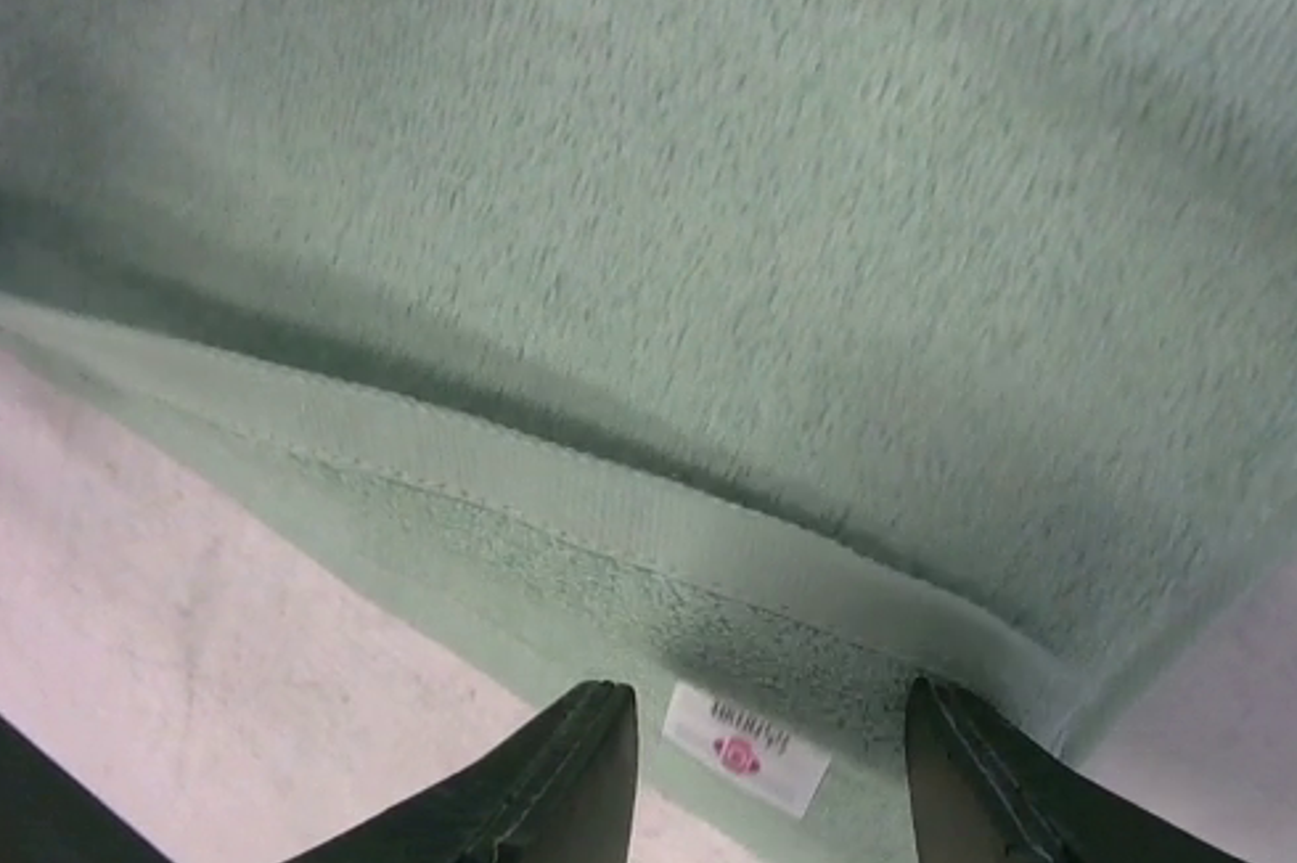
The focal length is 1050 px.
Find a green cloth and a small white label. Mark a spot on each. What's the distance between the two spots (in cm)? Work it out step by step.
Green cloth: at (787, 316), depth ≈ 14.7 cm
Small white label: at (739, 745), depth ≈ 18.3 cm
Offset across the image ≈ 6.7 cm
Depth offset = 18.3 - 14.7 = 3.6 cm
Total distance = sqrt(offset across the image^2 + depth offset^2) = sqrt(6.7^2 + 3.6^2) = 7.6 cm
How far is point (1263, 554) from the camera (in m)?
0.135
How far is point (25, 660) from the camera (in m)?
0.290
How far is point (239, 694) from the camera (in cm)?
25.2
